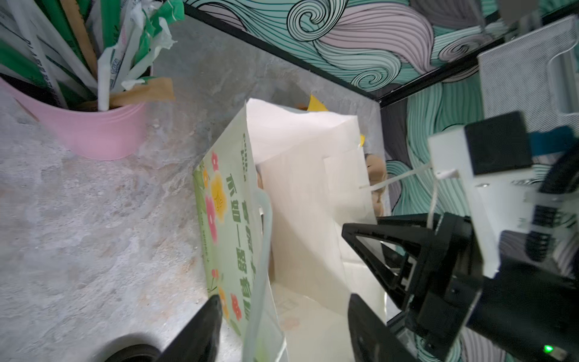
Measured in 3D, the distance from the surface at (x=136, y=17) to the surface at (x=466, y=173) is 25.7 cm.
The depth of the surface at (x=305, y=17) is 46.1 cm.
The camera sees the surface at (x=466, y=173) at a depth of 13.4 cm.
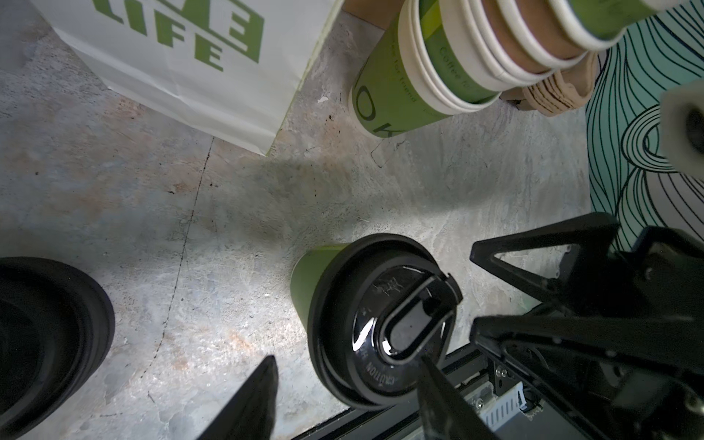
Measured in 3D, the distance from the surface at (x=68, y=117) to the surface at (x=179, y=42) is 13.5 cm.
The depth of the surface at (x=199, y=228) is 19.6 cm.
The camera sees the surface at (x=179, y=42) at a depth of 9.8 cm.
